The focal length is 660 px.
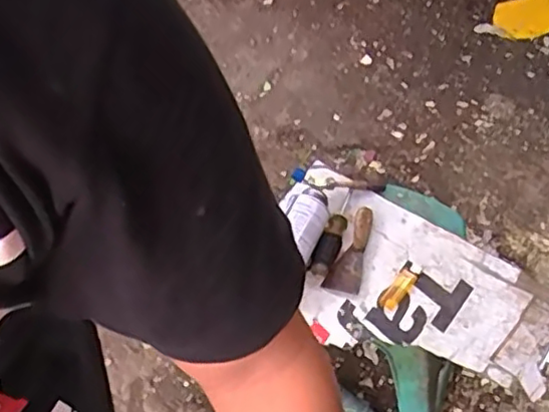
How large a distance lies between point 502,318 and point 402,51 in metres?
0.998

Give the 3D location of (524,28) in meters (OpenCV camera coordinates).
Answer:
(0.649, -0.462, 1.681)

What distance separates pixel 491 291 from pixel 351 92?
849 millimetres

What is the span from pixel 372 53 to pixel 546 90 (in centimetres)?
44.8

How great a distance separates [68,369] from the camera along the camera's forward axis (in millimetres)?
517

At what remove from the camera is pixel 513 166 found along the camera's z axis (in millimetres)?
1469

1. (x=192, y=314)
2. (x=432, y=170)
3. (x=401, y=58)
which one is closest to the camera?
(x=192, y=314)

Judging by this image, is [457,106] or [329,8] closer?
[457,106]

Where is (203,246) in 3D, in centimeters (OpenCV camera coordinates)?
(-3.3, 1.9, 31.3)

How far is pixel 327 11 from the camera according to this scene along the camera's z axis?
1.804 meters

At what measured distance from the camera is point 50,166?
0.230 m

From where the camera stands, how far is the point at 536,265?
1.363m

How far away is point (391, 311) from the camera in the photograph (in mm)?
894

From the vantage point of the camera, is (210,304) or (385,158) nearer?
(210,304)

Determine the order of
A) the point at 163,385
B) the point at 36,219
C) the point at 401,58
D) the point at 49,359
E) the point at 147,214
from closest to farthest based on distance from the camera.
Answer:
the point at 36,219 → the point at 147,214 → the point at 49,359 → the point at 163,385 → the point at 401,58

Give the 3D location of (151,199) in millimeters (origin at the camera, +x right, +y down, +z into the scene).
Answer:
(-48, -2, 268)

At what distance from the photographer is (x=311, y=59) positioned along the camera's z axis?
1.731 meters

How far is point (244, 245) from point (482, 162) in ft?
4.140

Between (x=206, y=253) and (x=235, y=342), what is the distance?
0.205ft

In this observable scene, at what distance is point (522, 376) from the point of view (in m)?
0.795

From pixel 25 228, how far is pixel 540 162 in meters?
1.419

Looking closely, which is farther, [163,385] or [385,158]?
[385,158]

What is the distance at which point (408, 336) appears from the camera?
0.869 meters
